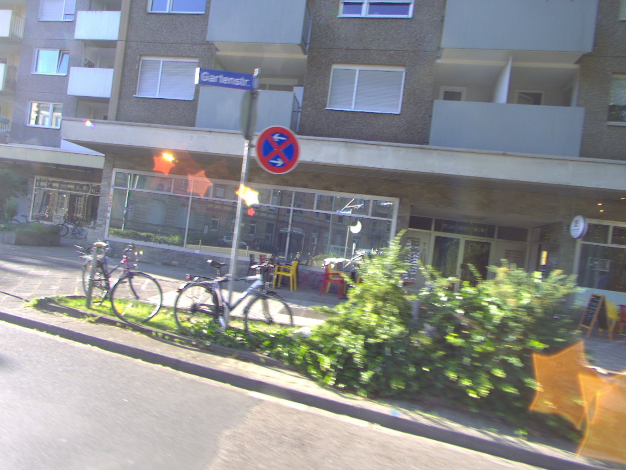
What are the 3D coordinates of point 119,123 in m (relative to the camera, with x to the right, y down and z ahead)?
(-5.85, -3.22, 11.64)

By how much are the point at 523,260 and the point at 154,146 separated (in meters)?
12.5

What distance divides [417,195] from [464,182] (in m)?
1.37

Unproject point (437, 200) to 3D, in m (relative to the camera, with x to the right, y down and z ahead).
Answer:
(3.60, -0.95, 11.25)

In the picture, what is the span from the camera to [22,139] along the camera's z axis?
2063cm

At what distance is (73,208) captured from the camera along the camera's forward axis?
75.5ft

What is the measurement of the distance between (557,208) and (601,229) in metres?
1.60

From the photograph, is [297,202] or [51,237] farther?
[51,237]

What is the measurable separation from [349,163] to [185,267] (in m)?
6.30

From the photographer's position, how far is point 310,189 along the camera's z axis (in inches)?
471

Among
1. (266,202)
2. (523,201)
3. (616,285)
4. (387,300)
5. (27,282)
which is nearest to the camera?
(387,300)

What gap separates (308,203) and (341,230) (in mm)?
1304

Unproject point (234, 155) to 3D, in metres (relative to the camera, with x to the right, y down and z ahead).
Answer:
(-2.22, -2.15, 10.91)

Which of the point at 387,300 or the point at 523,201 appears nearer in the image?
the point at 387,300

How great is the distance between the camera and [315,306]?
8628 millimetres

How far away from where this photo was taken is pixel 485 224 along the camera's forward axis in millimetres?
13475

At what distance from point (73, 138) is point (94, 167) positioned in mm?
6733

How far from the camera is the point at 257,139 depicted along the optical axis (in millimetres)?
4894

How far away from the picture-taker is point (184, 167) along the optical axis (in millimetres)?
12789

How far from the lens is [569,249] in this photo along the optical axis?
34.8 feet

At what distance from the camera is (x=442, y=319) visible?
402cm

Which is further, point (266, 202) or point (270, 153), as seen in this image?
point (266, 202)

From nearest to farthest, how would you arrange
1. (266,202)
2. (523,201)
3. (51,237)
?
(523,201)
(266,202)
(51,237)
